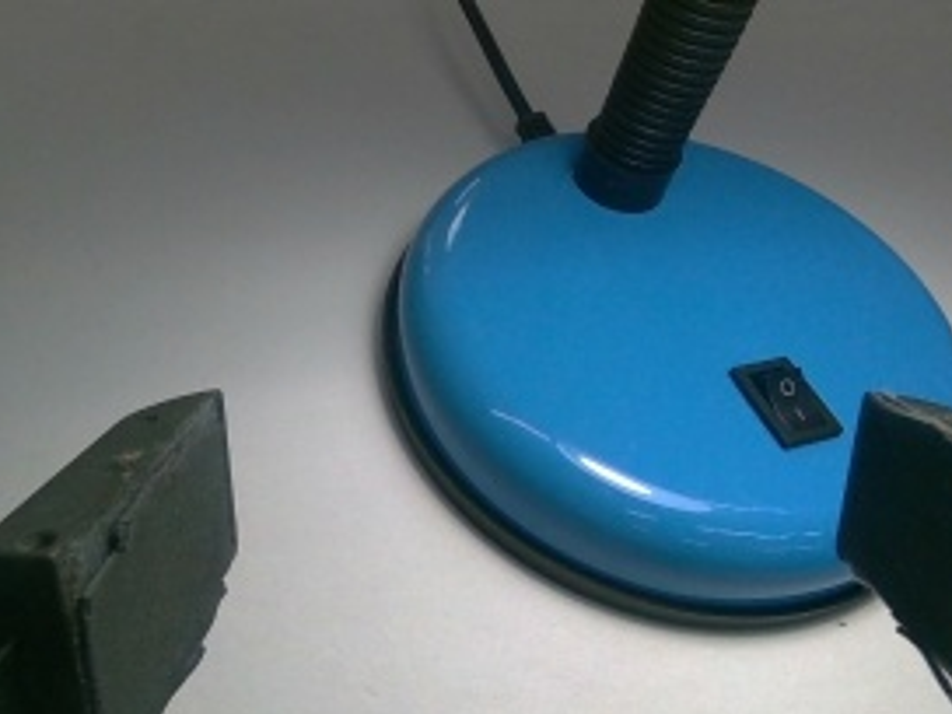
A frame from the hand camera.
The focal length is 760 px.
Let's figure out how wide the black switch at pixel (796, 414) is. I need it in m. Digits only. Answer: 0.019
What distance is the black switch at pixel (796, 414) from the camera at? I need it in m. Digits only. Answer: 0.154
